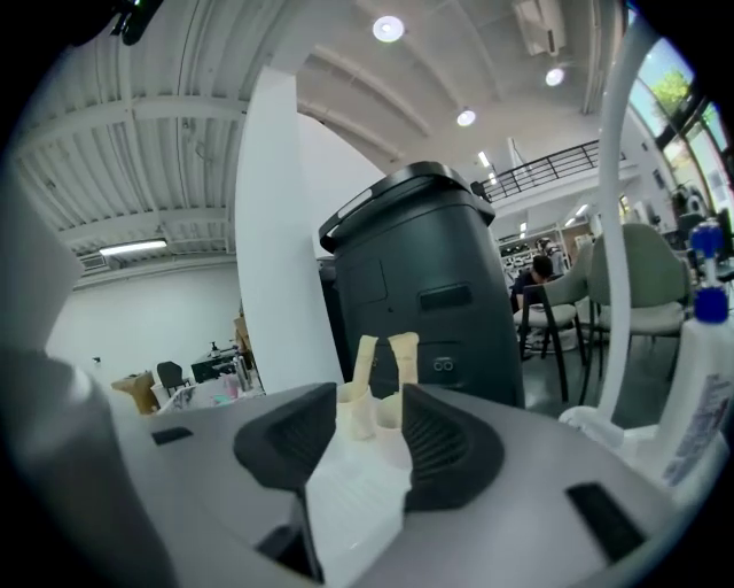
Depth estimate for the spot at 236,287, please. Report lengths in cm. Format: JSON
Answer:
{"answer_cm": 313.5}
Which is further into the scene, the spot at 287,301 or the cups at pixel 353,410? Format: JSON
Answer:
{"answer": "spot at 287,301"}
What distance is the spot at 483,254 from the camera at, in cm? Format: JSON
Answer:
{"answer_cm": 35.1}
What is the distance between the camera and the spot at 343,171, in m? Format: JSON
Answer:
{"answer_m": 1.966}
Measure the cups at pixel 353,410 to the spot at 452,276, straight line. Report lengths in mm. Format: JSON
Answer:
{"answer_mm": 343}
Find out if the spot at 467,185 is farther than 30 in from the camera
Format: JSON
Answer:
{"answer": false}
